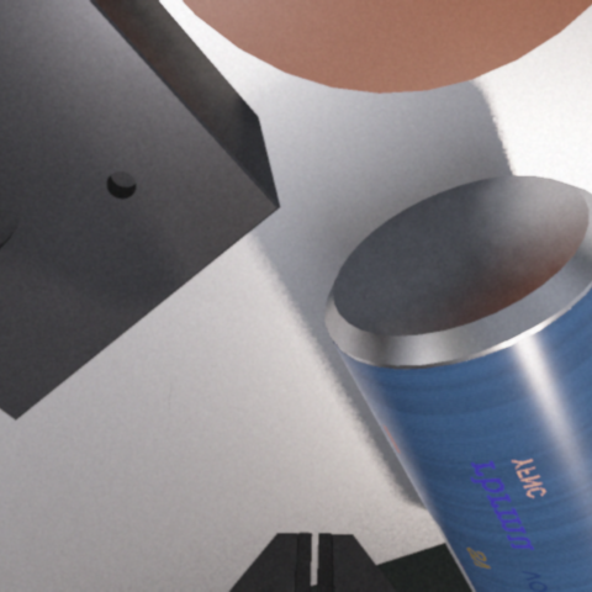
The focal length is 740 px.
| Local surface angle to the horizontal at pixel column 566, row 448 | 4° |
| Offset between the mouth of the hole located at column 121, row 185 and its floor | 0.6 cm |
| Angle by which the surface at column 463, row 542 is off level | 56° |
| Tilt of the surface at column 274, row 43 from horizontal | 0° |
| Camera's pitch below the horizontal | 62° |
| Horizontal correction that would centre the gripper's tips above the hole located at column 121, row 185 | 4.9 cm |
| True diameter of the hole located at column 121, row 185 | 0.5 cm |
